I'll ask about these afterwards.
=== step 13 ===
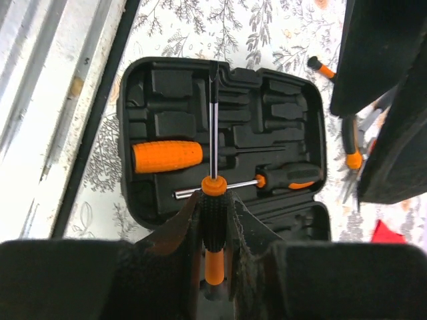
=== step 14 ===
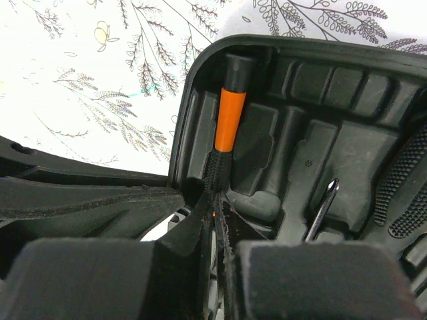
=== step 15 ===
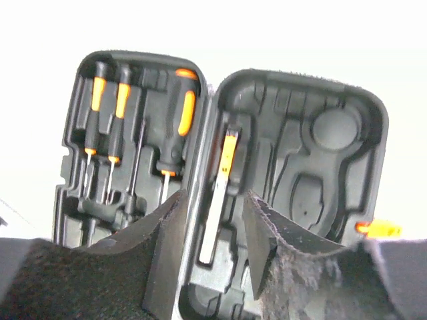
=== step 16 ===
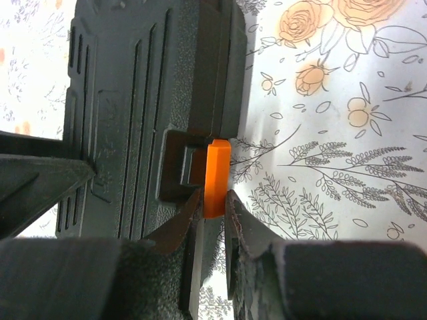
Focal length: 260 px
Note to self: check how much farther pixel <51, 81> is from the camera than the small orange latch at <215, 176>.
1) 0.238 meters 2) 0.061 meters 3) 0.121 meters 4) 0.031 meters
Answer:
1) 0.238 meters
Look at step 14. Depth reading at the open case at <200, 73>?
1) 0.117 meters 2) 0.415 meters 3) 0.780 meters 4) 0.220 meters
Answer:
1) 0.117 meters
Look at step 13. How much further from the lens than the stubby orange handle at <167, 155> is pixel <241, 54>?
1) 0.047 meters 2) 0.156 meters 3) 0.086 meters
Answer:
3) 0.086 meters
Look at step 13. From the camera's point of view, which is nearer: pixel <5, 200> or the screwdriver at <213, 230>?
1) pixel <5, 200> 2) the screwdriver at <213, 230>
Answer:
2) the screwdriver at <213, 230>
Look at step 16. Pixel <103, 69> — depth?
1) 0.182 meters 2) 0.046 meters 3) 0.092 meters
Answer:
1) 0.182 meters
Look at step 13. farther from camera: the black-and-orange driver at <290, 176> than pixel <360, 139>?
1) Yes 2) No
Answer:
2) No
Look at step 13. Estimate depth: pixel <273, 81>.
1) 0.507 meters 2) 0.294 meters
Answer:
2) 0.294 meters
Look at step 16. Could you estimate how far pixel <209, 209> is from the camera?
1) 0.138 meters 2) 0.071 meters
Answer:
1) 0.138 meters
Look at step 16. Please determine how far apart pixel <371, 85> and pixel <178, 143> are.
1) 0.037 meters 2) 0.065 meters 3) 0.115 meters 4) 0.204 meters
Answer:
3) 0.115 meters
